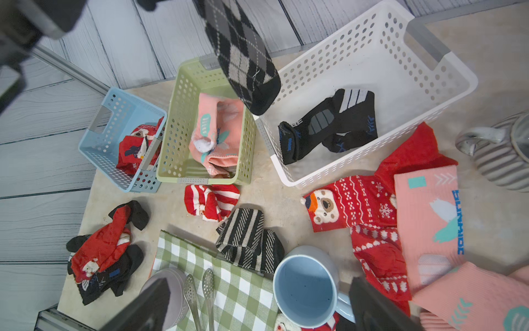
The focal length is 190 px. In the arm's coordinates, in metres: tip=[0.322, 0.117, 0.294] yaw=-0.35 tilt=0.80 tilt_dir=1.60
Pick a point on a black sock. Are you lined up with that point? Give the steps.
Black sock: at (342, 114)
Spot straight below the gripper: (313, 246)
Offset right in the image: about 0.069 m
Offset up in the image: about 0.222 m
Image right, in the arm's axes = (cos(yaw), sin(yaw)) = (cos(-0.35), sin(-0.35)) = (0.939, -0.343)
Image up, in the arm's axes = (-sin(yaw), cos(yaw)) = (0.343, 0.939)
Move = offset right * image right + offset up * image up = 0.069 * (0.939, -0.343) + 0.222 * (0.343, 0.939) = (0.141, 0.185) m
Goal = tip + move = (0.322, 0.117) + (0.141, 0.185) = (0.463, 0.302) m
Distance to move = sqrt(0.141^2 + 0.185^2) = 0.233 m
Lined up (within 0.02 m)? 0.233 >= 0.02, so no
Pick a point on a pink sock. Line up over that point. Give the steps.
Pink sock: at (428, 207)
Spot straight below the gripper: (313, 246)
Offset right in the image: about 0.170 m
Offset up in the image: about 0.057 m
Image right, in the arm's axes = (cos(yaw), sin(yaw)) = (cos(-0.35), sin(-0.35)) = (0.939, -0.343)
Image up, in the arm's axes = (-sin(yaw), cos(yaw)) = (0.343, 0.939)
Move = offset right * image right + offset up * image up = 0.170 * (0.939, -0.343) + 0.057 * (0.343, 0.939) = (0.179, -0.005) m
Goal = tip + move = (0.322, 0.117) + (0.179, -0.005) = (0.501, 0.112) m
Distance to move = sqrt(0.179^2 + (-0.005)^2) = 0.179 m
Lined up to begin with (within 0.02 m)? 0.179 >= 0.02, so no
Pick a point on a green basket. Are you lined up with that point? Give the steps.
Green basket: at (179, 168)
Spot straight below the gripper: (313, 246)
Offset right in the image: about -0.317 m
Offset up in the image: about 0.163 m
Image right, in the arm's axes = (cos(yaw), sin(yaw)) = (cos(-0.35), sin(-0.35)) = (0.939, -0.343)
Image up, in the arm's axes = (-sin(yaw), cos(yaw)) = (0.343, 0.939)
Move = offset right * image right + offset up * image up = -0.317 * (0.939, -0.343) + 0.163 * (0.343, 0.939) = (-0.242, 0.262) m
Goal = tip + move = (0.322, 0.117) + (-0.242, 0.262) = (0.080, 0.379) m
Distance to move = sqrt((-0.242)^2 + 0.262^2) = 0.357 m
Lined up (within 0.02 m)? 0.357 >= 0.02, so no
